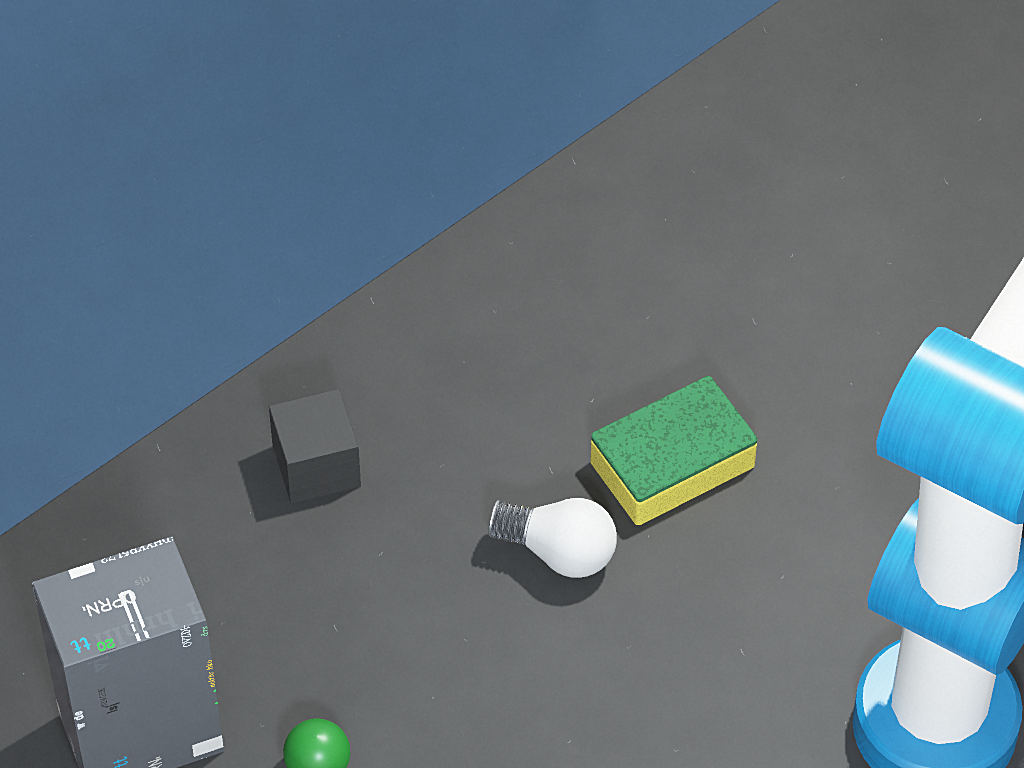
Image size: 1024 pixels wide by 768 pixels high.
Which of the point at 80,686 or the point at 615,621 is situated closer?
the point at 80,686

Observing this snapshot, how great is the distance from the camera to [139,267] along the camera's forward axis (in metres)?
3.477

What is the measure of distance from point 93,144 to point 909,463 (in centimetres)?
173.2

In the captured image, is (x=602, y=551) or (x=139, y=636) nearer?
(x=139, y=636)

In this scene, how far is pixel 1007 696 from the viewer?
89.76 inches

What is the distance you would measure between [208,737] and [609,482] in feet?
1.085

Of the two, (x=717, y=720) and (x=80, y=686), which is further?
(x=717, y=720)

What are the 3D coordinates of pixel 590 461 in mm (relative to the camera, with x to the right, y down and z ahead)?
(53, 53, 2423)

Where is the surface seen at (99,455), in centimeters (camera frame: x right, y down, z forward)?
(-38.8, 6.7, 335.0)

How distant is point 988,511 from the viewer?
2.012 metres

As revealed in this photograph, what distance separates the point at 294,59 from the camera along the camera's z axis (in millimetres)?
3628

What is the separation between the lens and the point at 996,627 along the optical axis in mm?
2114

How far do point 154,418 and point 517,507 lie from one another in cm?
106.8

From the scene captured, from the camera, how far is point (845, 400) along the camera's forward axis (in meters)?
2.454

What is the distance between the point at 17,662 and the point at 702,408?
487 millimetres

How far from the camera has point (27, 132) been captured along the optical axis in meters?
3.573

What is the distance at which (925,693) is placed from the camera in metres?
2.217
